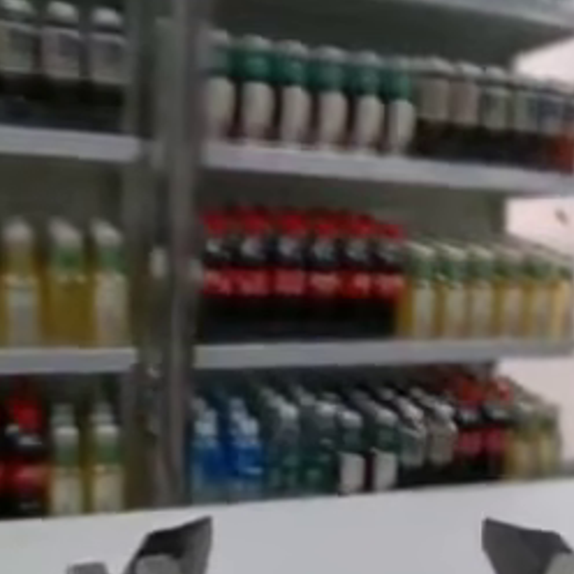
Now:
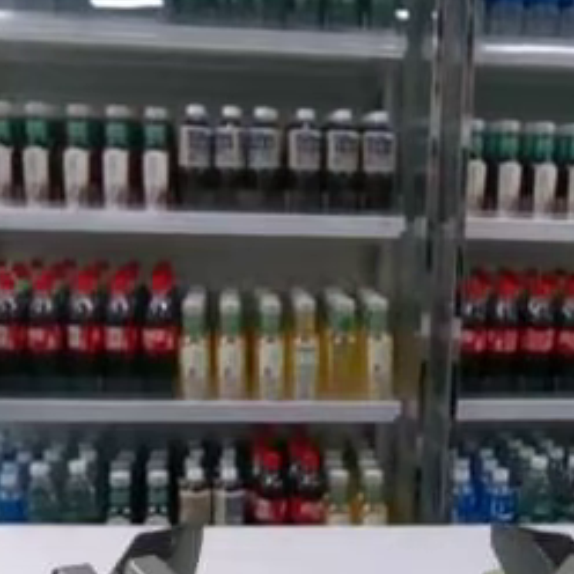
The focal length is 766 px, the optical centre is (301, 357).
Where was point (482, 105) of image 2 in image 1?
[226, 16]
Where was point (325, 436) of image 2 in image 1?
[55, 389]
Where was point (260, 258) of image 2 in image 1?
out of view
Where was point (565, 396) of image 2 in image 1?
[314, 341]
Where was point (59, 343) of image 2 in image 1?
out of view
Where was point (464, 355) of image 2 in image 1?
[206, 297]
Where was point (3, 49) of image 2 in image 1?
out of view
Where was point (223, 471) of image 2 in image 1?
out of view
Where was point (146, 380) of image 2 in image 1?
out of view
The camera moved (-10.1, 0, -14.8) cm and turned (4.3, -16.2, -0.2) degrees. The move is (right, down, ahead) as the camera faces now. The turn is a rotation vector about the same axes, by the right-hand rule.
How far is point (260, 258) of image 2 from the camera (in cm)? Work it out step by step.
Match in image 1: out of view, so can't triangulate
Depth ~ 176.2 cm
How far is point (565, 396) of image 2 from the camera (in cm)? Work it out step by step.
Match in image 1: (314, 341)
Lens distortion: small
With the camera's turn undone = (314, 341) rotated by (-4.3, 16.2, 0.2) degrees = (538, 400)
Disparity in x = 538 - 565 = -27 px
Pixels from centre = 538 - 301 = 237 px
Depth = (focal length * move right - pixels from centre * move ahead) / disparity = (766 * (-10.1) - 237 * (-14.8)) / (-27) = (-7736.6 - (-3507.6)) / (-27) = -4229 / (-27) = 156.6 cm
